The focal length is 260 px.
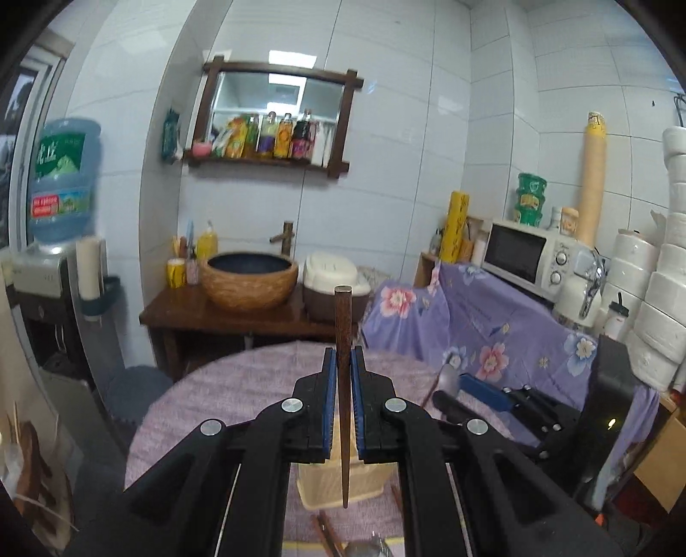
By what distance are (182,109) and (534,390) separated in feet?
4.37

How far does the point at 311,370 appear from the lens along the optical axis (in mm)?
637

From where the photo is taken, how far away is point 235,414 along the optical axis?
451 mm

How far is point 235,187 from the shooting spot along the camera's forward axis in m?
1.07

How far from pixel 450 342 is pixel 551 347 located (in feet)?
1.64

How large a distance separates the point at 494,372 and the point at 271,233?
1.12m

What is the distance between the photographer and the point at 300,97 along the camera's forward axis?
3.273ft

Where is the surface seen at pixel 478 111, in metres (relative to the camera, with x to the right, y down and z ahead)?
(0.783, -1.031, 1.132)

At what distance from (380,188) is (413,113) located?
18.90 inches

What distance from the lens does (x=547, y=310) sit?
711mm

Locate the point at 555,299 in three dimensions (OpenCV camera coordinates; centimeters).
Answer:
(74.1, 4.1, 70.1)

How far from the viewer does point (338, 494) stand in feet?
0.95

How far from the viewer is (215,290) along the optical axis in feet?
2.69

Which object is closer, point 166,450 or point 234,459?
point 234,459

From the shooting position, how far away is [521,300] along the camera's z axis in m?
0.80

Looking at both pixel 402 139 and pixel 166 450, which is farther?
pixel 402 139

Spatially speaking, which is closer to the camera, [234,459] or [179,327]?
[234,459]

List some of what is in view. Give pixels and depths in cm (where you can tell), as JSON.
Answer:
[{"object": "wooden counter", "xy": [223, 313], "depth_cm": 84.5}, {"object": "flowered purple cover", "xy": [493, 317], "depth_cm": 89.4}, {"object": "cream utensil basket", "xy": [320, 480], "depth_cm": 25.3}, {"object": "dark wooden chopstick", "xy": [343, 326]}]
